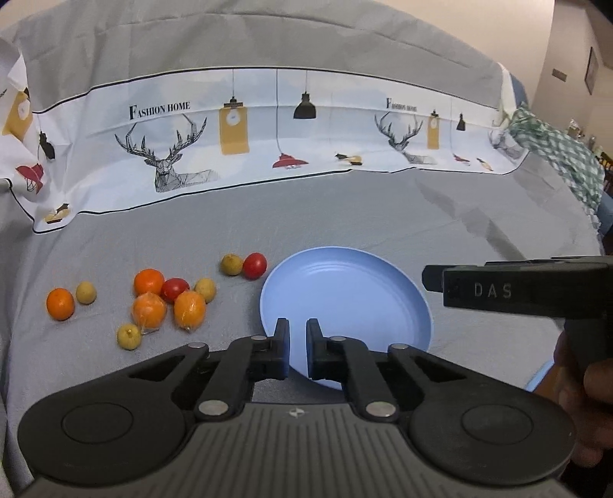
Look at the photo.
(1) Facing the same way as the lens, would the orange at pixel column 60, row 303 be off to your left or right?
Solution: left
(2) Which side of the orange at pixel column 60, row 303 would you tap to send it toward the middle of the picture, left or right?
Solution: left
